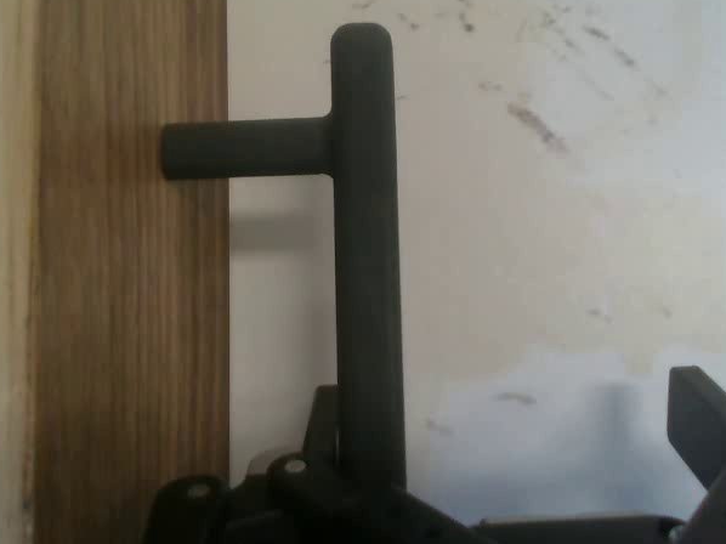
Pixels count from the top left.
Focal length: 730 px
Ranking the spot at (699, 289) and the spot at (359, 315) by depth, the farther comes out as the spot at (699, 289).
Ranking the spot at (351, 271) and the spot at (505, 18) by depth, the farther comes out as the spot at (505, 18).
From where the picture was taken, the spot at (311, 54) is about 247 mm away.
The range from the camera to the spot at (219, 71) is 234 mm.
